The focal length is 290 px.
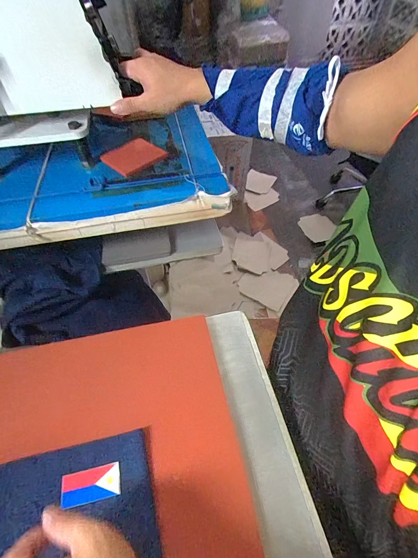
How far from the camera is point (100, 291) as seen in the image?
534 millimetres

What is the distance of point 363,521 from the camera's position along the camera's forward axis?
28.5 cm

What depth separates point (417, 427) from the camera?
188mm

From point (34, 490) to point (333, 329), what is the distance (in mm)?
371

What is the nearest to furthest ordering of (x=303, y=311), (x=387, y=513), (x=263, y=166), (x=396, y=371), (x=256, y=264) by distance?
(x=396, y=371) < (x=387, y=513) < (x=303, y=311) < (x=256, y=264) < (x=263, y=166)

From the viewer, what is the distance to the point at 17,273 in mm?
498

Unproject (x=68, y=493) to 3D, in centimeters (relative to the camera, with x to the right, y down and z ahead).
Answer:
(-15.8, 24.1, 32.7)

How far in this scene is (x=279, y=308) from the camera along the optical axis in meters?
1.53

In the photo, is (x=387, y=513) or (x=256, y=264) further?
(x=256, y=264)

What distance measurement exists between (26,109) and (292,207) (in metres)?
1.86

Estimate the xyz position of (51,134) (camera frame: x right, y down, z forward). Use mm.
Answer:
(-243, -223, 448)

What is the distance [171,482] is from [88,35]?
0.57 metres

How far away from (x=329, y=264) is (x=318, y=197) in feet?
6.78

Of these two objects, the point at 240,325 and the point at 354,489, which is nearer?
the point at 354,489

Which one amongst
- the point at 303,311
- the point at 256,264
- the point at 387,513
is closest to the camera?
the point at 387,513

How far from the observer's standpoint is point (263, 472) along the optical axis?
0.36 meters

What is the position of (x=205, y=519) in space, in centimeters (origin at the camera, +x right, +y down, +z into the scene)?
(-0.4, 27.3, 32.9)

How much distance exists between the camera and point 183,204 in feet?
1.53

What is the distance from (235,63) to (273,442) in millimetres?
676

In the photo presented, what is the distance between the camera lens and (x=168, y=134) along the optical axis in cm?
57.0

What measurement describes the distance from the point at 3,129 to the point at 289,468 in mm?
620

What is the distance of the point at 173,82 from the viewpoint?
1.349ft
